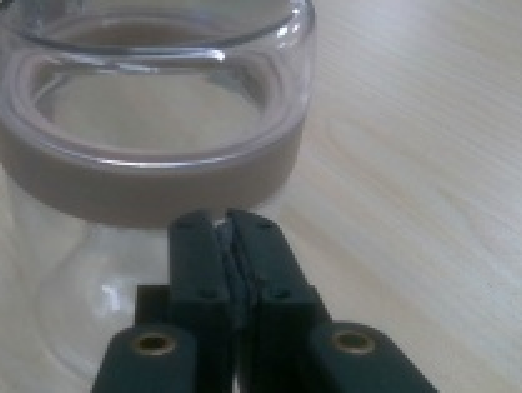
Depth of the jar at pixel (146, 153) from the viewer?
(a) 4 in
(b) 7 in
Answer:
a
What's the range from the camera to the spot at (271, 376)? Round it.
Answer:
3 in.
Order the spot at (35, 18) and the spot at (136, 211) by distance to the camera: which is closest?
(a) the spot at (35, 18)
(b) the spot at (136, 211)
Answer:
b
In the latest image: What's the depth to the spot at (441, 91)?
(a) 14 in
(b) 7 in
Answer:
a
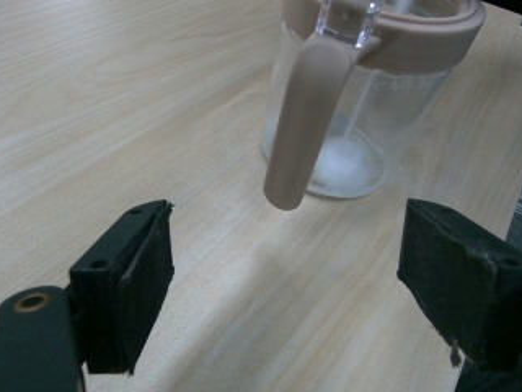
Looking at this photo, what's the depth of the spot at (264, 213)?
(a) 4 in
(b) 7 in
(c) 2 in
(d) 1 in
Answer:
b
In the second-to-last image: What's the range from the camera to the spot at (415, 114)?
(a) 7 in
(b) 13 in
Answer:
b
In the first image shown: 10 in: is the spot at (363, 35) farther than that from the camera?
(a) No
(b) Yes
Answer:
b
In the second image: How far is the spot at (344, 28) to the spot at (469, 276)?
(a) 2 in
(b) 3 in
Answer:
b
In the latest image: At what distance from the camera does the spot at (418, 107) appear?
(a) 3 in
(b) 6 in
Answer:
b
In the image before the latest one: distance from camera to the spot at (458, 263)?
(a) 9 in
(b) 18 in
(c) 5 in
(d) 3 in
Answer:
a
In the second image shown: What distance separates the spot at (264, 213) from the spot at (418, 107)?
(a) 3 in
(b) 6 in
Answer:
a
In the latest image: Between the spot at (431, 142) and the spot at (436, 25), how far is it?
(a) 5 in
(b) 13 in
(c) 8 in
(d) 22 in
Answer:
a
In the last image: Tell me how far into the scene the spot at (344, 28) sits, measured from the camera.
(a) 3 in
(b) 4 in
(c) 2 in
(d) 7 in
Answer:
b
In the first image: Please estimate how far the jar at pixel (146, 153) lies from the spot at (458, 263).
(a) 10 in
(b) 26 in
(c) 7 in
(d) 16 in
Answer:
c
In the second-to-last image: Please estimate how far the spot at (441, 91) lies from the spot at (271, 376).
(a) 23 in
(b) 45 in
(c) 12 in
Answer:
c
